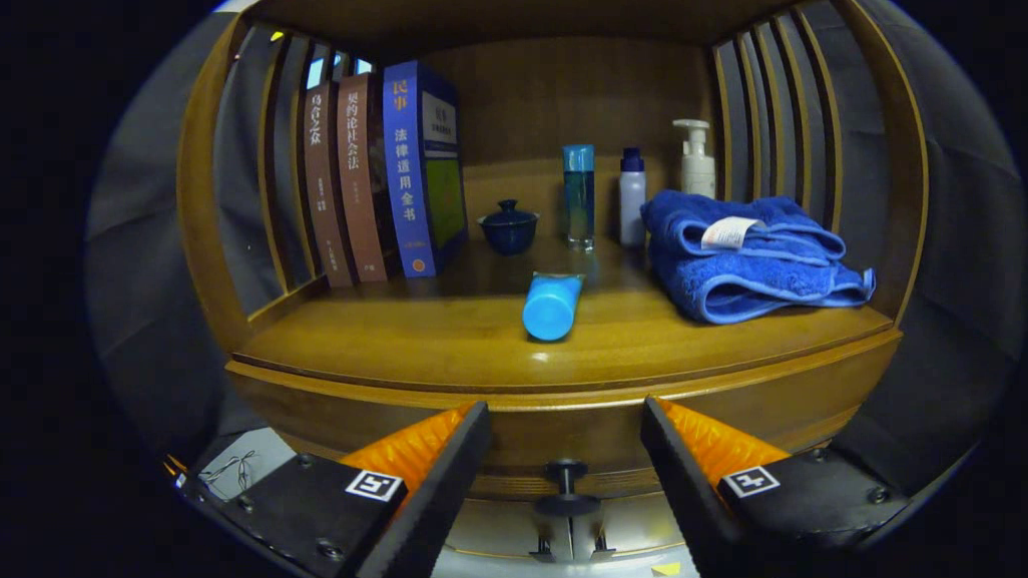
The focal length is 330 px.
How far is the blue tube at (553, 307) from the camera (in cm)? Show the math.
Physical span ~ 2.9 cm
Edge pixels: (525, 301), (575, 312)
Span in pixels = sqrt((575 - 525)**2 + (312 - 301)**2) = 51 px
Distance from the camera = focal length * physical span / span in pixels = 330 * 2.9 / 51 = 18.8 cm
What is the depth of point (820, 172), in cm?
22.9
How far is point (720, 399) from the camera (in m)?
0.136
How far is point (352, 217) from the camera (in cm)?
29.2
